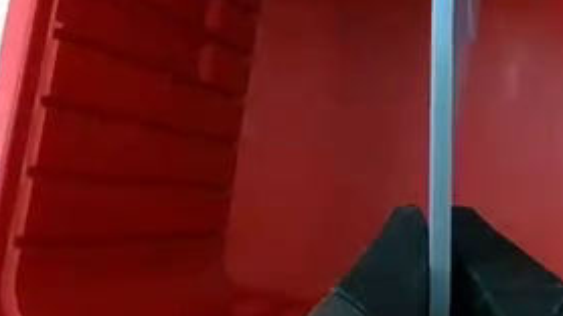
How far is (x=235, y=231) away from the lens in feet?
1.565

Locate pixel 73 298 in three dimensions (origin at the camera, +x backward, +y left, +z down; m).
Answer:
(-0.332, 0.097, 0.067)

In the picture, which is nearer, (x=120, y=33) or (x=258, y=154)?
(x=120, y=33)

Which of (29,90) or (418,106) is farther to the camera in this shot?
(418,106)

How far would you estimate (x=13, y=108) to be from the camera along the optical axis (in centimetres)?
30.5

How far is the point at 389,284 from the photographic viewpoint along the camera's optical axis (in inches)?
3.01

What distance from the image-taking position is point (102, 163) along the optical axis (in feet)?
1.150

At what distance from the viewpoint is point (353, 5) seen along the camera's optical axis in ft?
1.503

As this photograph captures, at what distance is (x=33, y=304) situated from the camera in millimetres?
313

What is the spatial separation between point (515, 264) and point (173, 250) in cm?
35.4

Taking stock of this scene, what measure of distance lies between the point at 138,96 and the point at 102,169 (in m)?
0.046

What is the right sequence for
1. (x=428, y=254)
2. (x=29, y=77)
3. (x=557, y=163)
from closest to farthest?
(x=428, y=254) → (x=29, y=77) → (x=557, y=163)

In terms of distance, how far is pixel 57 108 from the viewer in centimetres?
31.8

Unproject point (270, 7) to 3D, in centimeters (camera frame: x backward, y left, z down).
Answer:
(-48.2, 0.7, -11.1)

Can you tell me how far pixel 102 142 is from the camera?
34.9 centimetres

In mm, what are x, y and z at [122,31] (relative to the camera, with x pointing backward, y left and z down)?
(-351, 81, -66)

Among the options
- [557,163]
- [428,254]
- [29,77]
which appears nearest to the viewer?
[428,254]

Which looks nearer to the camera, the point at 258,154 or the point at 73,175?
the point at 73,175

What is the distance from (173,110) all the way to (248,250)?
12.3cm

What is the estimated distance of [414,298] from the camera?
7.3cm

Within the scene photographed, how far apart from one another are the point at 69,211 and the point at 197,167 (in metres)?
0.113

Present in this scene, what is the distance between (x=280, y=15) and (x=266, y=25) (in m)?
0.013

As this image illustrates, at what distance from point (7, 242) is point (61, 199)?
0.031m
